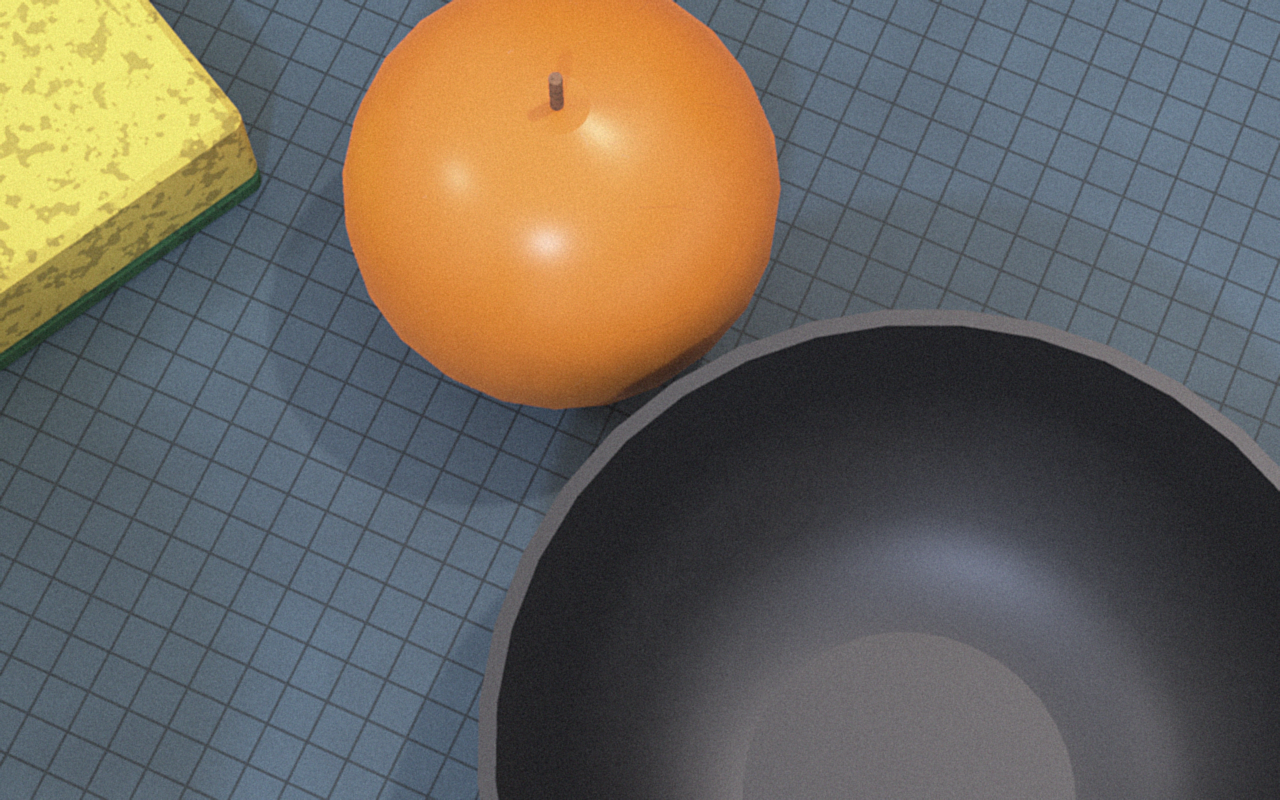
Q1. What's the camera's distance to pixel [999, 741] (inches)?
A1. I'd say 18.5 in.

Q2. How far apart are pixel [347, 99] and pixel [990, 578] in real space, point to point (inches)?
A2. roughly 6.5 in

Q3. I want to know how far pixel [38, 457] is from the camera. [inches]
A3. That's 19.4 in.

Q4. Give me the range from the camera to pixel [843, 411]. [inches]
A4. The depth is 18.2 in.

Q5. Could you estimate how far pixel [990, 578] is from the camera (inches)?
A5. It's roughly 18.8 in from the lens.

